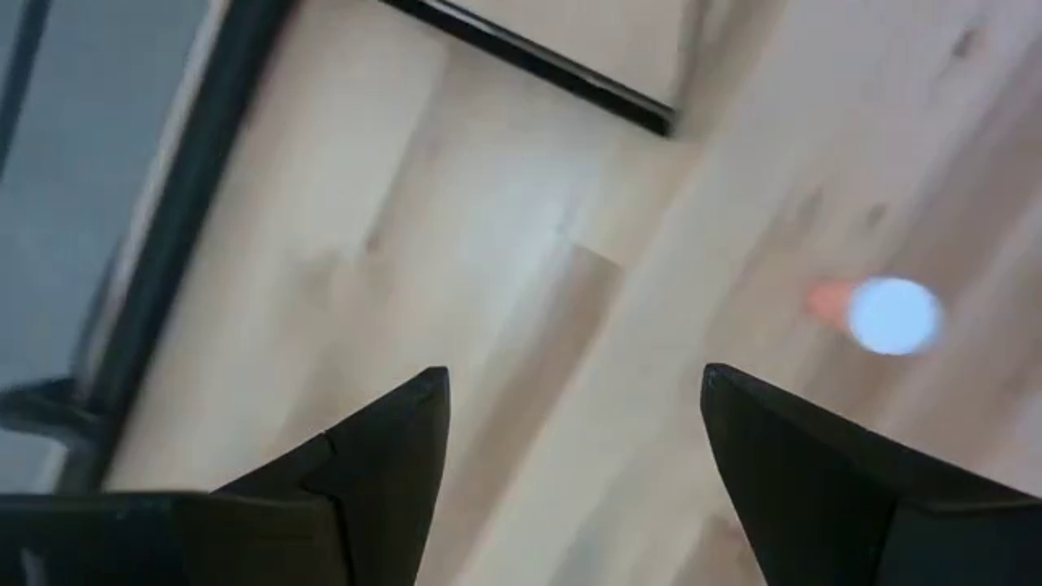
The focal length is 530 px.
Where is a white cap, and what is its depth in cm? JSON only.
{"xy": [896, 314], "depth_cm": 17.7}
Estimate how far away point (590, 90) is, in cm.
24.7
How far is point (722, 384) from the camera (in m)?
0.10
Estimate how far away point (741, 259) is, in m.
0.24
